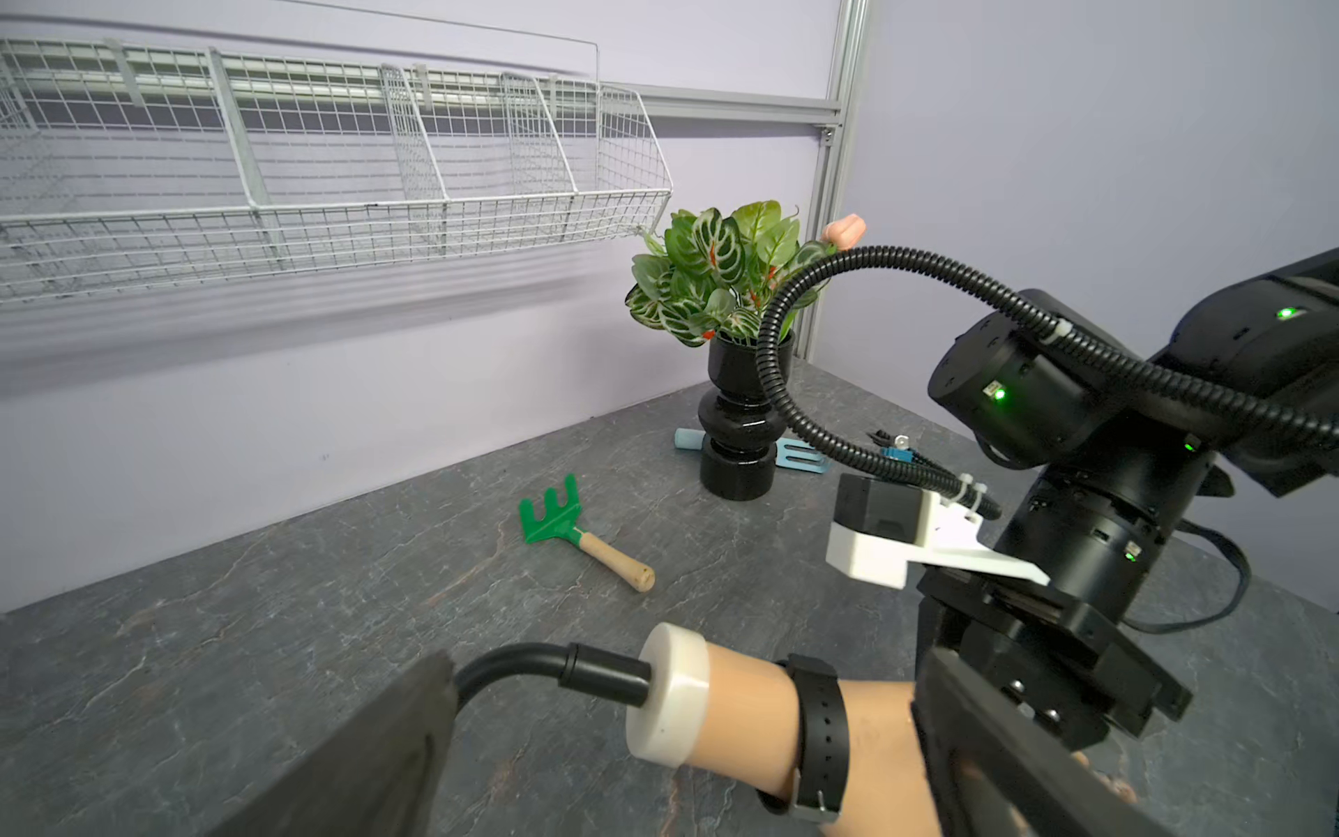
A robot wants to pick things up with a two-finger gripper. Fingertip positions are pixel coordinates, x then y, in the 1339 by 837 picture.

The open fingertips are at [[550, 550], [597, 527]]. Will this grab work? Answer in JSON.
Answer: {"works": true}

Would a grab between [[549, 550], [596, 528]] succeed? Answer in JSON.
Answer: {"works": true}

